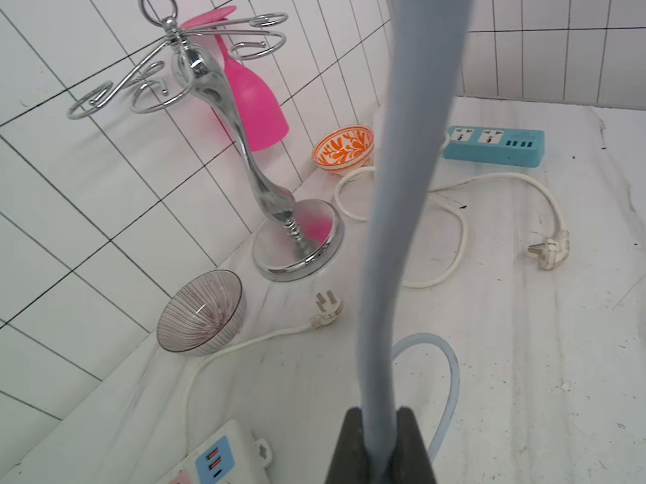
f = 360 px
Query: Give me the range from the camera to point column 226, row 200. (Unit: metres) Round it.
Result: 0.61 m.
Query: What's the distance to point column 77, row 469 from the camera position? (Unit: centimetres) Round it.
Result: 46 cm.
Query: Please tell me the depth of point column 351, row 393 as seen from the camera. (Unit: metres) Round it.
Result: 0.39 m.
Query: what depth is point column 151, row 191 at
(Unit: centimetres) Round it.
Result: 53 cm.
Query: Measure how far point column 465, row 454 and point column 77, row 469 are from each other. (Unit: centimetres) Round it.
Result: 42 cm.
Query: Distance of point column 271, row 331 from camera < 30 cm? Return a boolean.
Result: False
